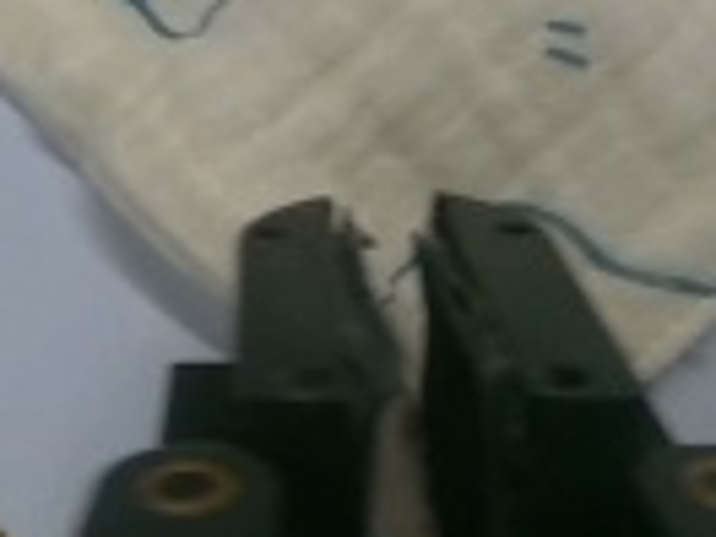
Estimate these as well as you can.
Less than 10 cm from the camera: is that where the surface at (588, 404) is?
yes

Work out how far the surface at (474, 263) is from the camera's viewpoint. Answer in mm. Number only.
92

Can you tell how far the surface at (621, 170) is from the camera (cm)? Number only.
12.6

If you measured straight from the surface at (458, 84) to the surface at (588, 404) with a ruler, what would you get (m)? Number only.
0.066

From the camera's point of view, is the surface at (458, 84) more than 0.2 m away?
no

